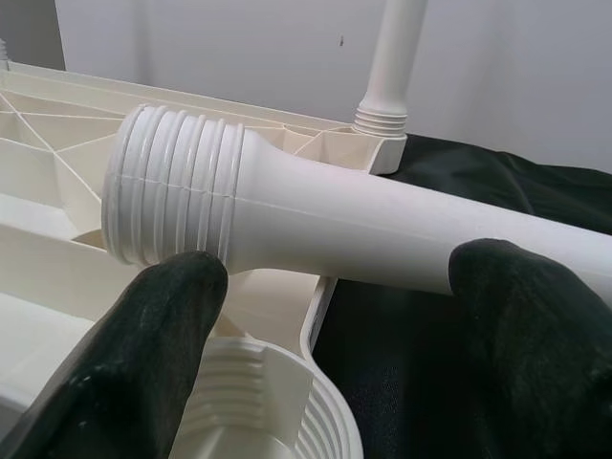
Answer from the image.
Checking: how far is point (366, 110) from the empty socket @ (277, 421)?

About 12.1in apart.

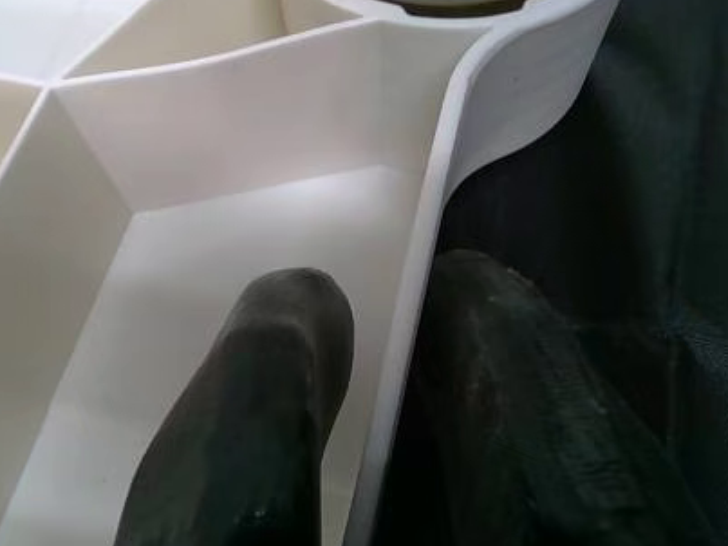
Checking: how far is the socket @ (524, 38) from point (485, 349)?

About 2.0in apart.

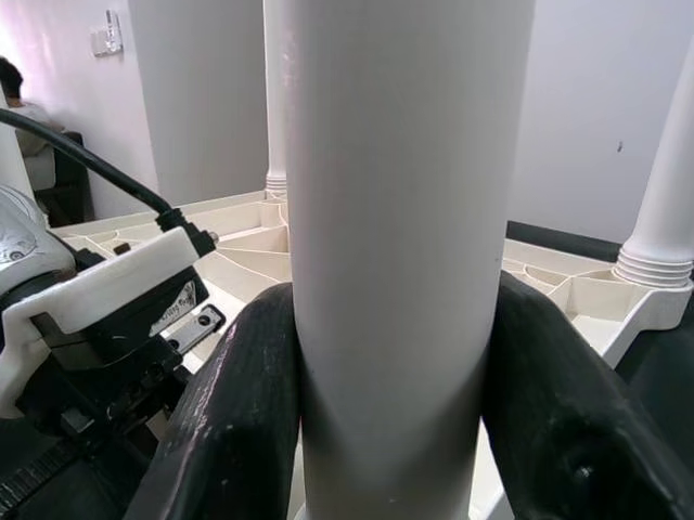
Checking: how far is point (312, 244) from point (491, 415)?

About 1.6in apart.

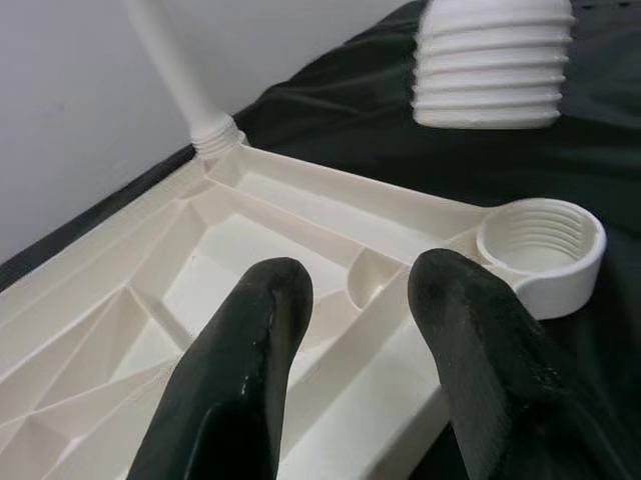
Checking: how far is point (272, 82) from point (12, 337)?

About 20.5in apart.

